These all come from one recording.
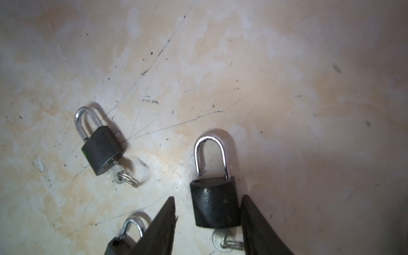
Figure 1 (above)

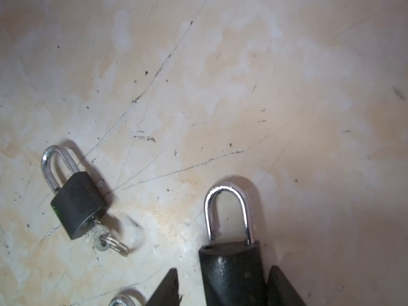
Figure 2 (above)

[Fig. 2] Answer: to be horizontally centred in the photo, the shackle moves right.
